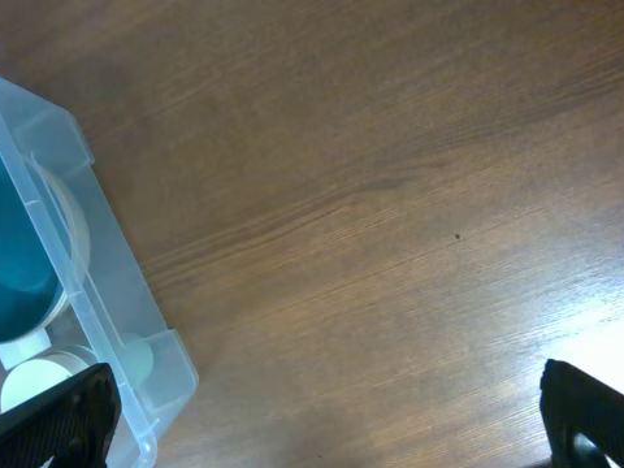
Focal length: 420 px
Depth reading at the surface at (390, 287) (millimetres)? No need to be exact. Just the number.
=> 426
So which is further, the surface at (215, 78) or the surface at (120, 347)?
=> surface at (215, 78)
Give the depth of the surface at (63, 230) relative to the camera. Use millimetres. No need to be exact. Just the number.
=> 347
Let me know the depth of the surface at (614, 230). Use millimetres. No need to be exact. Just the number.
=> 390
Compare the depth of the surface at (9, 221) and the surface at (512, 39); which is closer to the camera?
=> surface at (512, 39)
